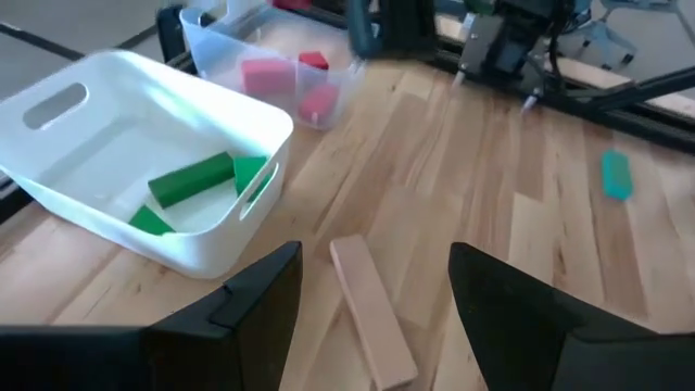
For the surface at x=367, y=88 versus the tan plank at pixel x=369, y=310, the deeper object is the surface at x=367, y=88.
Comparing the surface at x=225, y=254 with the surface at x=359, y=187, the object at greater depth is the surface at x=359, y=187.
Comparing the surface at x=266, y=337 with the surface at x=659, y=290, the object at greater depth is the surface at x=659, y=290.
Out of the surface at x=97, y=90 and the surface at x=300, y=120, closest to the camera is the surface at x=97, y=90.
From the tan plank at pixel x=369, y=310 to the surface at x=659, y=290 it is 29.2 centimetres.
